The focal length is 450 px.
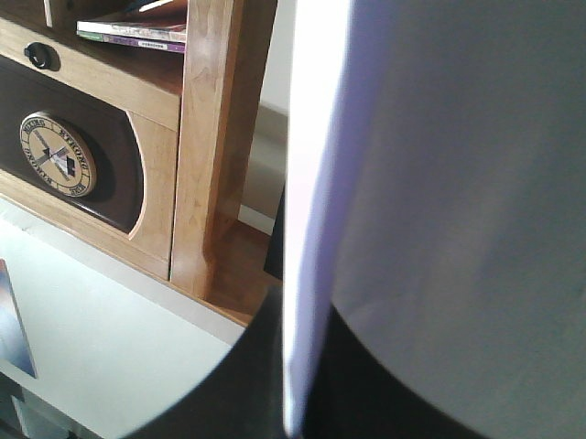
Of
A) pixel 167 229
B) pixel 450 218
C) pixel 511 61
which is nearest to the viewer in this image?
pixel 511 61

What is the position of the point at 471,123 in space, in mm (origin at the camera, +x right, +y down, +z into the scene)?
(147, -69, 372)

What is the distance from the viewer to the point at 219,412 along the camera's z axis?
63mm

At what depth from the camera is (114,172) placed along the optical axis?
769 millimetres

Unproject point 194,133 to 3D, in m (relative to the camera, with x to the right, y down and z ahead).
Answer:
(-0.136, -0.103, 0.634)

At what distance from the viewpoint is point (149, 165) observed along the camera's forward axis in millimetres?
713

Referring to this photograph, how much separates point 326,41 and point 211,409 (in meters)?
0.073

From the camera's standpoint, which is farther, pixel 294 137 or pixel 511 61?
pixel 511 61

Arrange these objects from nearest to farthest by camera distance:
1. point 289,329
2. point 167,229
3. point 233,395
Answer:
1. point 233,395
2. point 289,329
3. point 167,229

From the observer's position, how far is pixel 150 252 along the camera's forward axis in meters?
0.880

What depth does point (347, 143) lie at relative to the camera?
10.5 centimetres

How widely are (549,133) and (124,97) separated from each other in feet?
1.779

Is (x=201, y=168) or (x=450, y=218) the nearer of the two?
(x=450, y=218)

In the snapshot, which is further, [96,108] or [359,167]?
[96,108]

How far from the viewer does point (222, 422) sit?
60mm

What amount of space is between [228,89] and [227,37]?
8.0 centimetres

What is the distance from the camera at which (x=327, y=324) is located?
0.094 meters

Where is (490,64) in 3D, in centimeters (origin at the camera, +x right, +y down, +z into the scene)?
(15.3, -11.1, 34.9)

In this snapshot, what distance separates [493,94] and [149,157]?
0.512m

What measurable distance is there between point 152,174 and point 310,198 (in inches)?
27.17

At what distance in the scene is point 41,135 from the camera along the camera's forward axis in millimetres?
776

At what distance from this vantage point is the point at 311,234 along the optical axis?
77 millimetres

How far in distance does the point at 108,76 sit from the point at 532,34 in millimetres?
539
